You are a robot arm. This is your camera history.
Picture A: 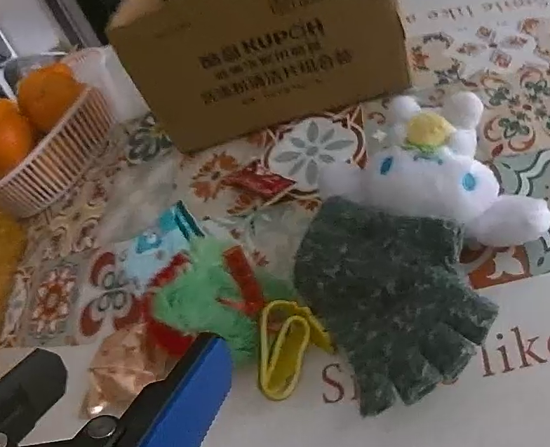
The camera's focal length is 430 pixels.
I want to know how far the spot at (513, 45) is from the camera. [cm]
About 34.6 cm
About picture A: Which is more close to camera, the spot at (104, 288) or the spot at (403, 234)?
The spot at (403, 234)
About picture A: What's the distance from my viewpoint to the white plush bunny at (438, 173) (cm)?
About 22.7 cm
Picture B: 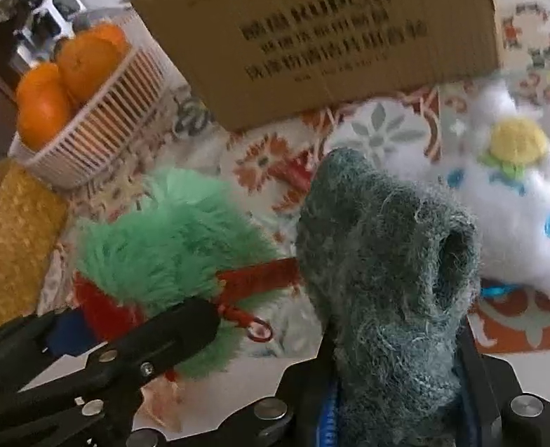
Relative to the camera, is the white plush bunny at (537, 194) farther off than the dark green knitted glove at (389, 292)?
Yes
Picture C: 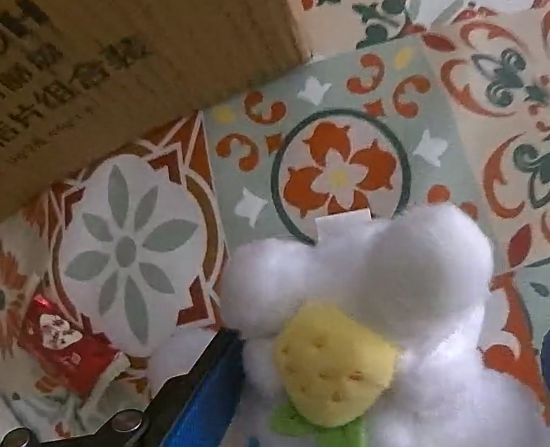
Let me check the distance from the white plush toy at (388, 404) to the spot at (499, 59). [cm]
About 14.2 cm
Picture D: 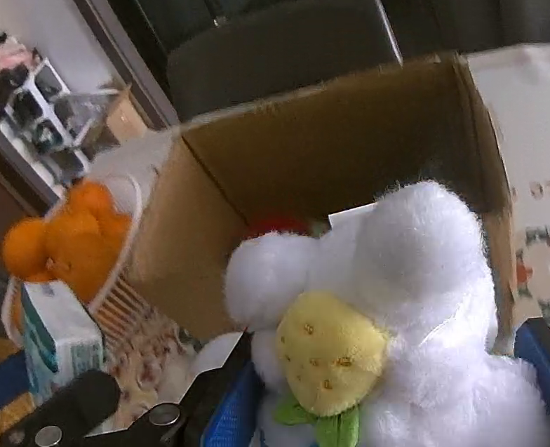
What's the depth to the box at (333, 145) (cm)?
About 33.6 cm
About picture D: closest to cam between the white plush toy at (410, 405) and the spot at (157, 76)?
The white plush toy at (410, 405)
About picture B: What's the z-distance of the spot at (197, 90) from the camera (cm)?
About 32.8 cm
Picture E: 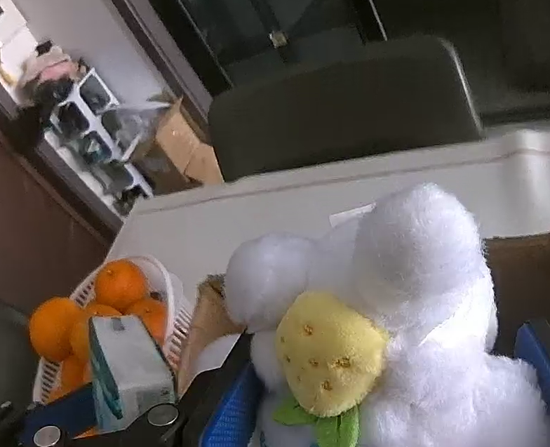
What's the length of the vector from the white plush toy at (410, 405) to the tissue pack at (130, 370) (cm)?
About 9.6 cm
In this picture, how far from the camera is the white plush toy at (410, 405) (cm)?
About 7.6 cm
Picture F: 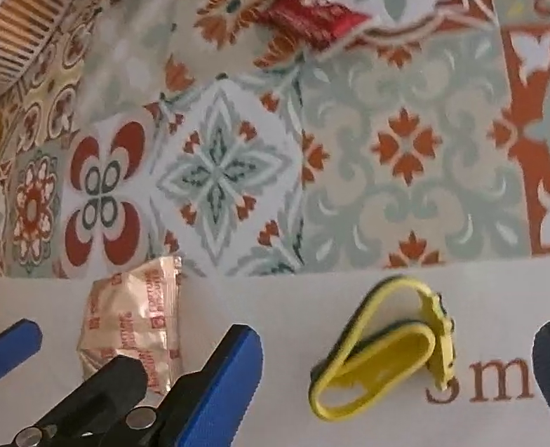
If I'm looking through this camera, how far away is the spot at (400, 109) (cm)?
About 17.1 cm
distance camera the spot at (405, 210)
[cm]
About 16.5 cm
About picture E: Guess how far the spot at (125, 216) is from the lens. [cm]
About 209.1 cm
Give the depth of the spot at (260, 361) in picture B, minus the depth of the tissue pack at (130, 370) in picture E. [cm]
11.7 cm
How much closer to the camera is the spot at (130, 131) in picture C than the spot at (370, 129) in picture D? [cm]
14.2 cm
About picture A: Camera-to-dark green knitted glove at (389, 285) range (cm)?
About 22.0 cm
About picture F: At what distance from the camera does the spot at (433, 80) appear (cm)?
About 16.6 cm
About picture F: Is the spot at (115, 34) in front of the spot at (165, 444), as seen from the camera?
No
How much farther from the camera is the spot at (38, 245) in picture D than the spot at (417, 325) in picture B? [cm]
43.5 cm
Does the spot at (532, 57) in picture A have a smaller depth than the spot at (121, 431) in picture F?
No
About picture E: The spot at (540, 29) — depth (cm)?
About 118.2 cm
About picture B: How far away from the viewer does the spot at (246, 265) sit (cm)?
About 16.0 cm
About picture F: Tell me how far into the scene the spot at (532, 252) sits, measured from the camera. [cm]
About 13.9 cm
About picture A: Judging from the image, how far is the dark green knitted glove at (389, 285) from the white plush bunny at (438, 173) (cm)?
About 6.9 cm
